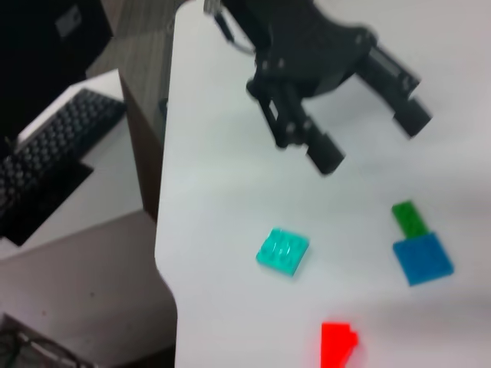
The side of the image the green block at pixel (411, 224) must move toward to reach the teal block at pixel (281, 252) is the left.
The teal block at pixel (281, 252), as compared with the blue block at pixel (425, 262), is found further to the left in the image.
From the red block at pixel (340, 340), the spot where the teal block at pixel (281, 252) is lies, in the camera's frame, 1.3in to the left, 1.9in up and 2.0in forward.
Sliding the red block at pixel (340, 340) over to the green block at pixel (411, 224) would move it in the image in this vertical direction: up.
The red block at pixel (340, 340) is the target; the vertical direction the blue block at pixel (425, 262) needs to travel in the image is down.
